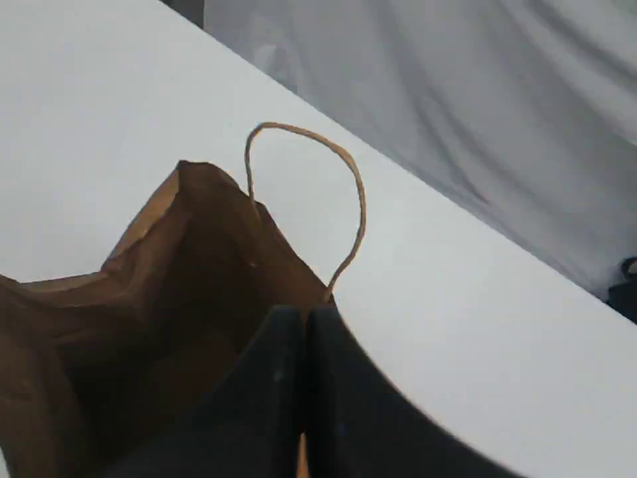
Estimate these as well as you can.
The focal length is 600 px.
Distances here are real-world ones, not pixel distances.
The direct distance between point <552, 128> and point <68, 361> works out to 107 centimetres.
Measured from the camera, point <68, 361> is 46 centimetres away.
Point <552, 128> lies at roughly 124 centimetres from the camera.
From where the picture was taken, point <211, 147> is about 73 centimetres away.
